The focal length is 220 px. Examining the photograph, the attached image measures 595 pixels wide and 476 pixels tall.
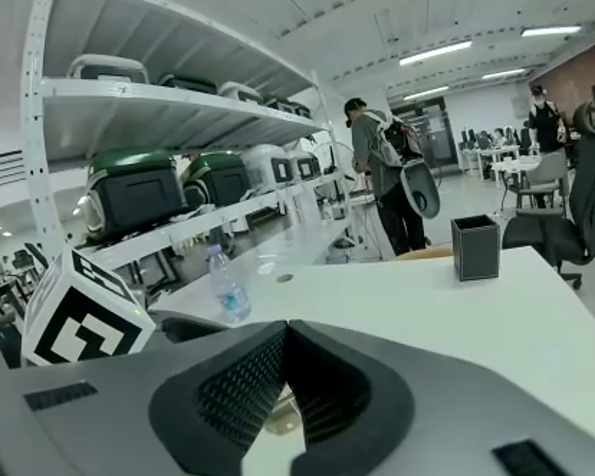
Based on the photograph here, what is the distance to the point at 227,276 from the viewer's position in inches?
19.78

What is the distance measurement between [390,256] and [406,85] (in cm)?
446.2

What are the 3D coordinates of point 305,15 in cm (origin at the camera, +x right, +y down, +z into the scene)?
(10.7, -242.4, 167.5)

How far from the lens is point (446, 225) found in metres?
2.440

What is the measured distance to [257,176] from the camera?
3.507 feet

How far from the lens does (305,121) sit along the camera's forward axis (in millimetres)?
1304

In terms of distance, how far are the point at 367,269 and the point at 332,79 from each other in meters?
4.326

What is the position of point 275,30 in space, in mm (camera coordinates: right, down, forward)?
(-246, -2380, 1859)

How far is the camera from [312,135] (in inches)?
71.89

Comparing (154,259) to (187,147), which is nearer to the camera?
(187,147)

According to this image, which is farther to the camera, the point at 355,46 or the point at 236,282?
the point at 355,46

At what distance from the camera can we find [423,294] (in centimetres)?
42.9

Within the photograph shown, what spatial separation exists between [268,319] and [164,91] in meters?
0.710

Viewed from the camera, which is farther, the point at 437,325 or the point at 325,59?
the point at 325,59

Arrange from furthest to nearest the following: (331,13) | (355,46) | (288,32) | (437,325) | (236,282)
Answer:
(355,46), (288,32), (331,13), (236,282), (437,325)

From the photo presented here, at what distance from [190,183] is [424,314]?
2.903 feet

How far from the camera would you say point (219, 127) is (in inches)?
39.31

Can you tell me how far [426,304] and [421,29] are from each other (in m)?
3.861

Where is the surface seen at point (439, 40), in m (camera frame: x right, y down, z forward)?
(2.400, -3.172, 2.381)

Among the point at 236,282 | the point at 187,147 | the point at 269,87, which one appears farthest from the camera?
the point at 269,87

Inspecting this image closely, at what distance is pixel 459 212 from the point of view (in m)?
2.649

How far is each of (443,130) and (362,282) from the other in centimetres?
543.3

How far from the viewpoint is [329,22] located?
1.777m
